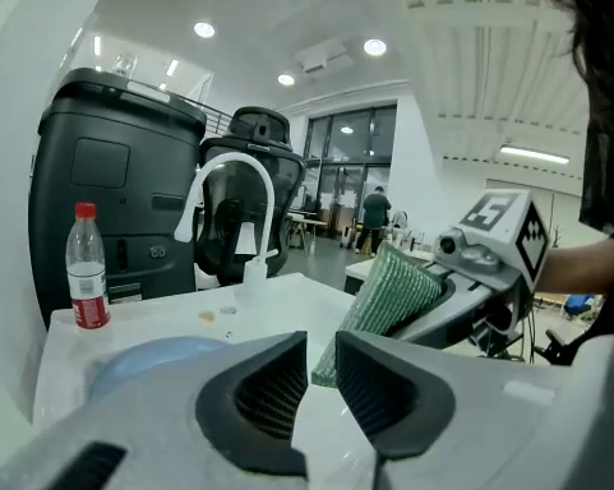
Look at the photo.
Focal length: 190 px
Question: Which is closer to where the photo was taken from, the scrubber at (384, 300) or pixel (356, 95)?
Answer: the scrubber at (384, 300)

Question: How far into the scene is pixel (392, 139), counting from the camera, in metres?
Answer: roughly 4.61 m

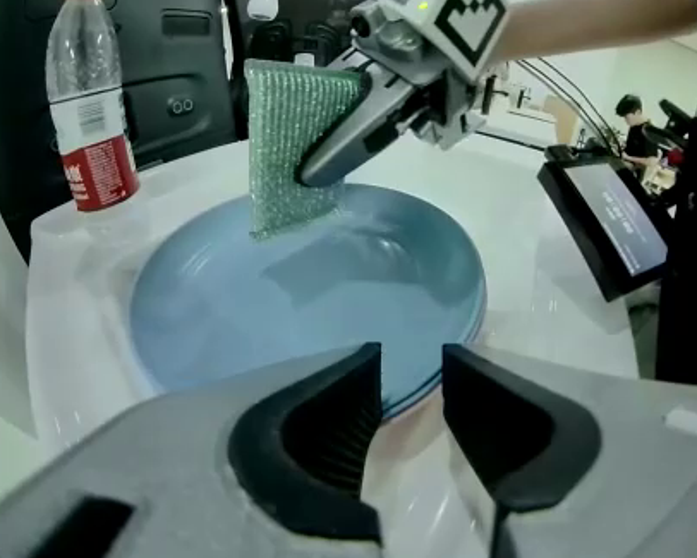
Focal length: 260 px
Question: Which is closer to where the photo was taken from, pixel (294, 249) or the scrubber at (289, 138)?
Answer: the scrubber at (289, 138)

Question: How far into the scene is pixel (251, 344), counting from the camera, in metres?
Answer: roughly 0.17 m

